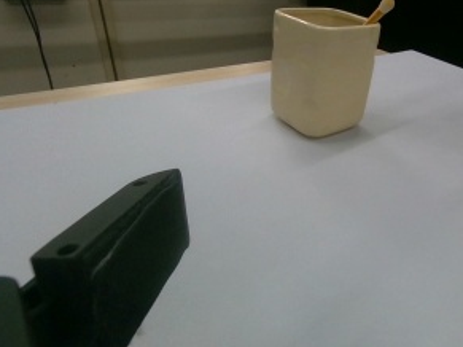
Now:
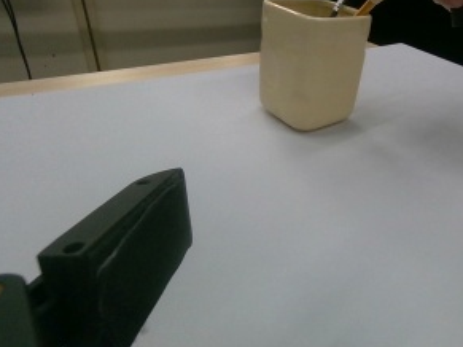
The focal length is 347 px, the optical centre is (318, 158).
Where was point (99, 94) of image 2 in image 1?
[117, 103]
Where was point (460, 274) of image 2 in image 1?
out of view
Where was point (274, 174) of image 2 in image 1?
[285, 180]
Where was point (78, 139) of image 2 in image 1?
[97, 146]
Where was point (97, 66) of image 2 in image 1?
[115, 75]
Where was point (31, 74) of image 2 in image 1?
[52, 83]
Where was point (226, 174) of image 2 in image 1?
[238, 179]
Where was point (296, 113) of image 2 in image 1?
[307, 120]
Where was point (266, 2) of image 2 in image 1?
[277, 12]
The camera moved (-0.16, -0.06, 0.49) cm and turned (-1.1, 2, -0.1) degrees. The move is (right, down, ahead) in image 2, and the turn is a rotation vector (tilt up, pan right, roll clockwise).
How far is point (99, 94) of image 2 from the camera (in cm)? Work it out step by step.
Same point in image 1: (117, 103)
Lens distortion: small
With the camera's turn undone = (117, 103) rotated by (1.1, -2, 0.1) degrees = (100, 95)
Disparity in x = 100 − 99 = 1 px, too small to triangulate
Depth by eye ≈ 35.5 cm
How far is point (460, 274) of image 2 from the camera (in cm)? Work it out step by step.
Same point in image 1: out of view, so can't triangulate
Depth by eye ≈ 22.0 cm
